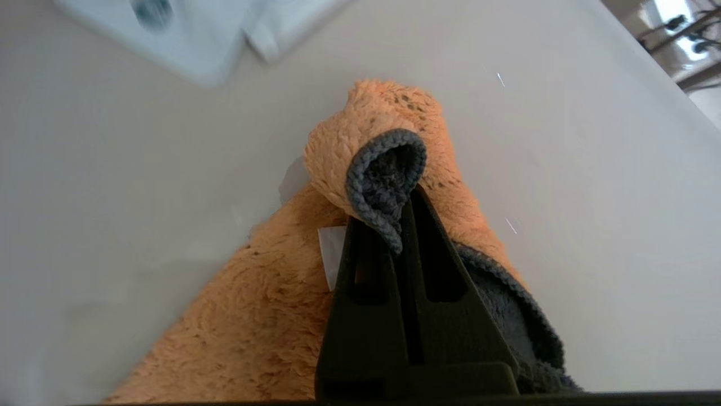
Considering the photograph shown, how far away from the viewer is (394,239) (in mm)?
97

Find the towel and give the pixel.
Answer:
(254,321)
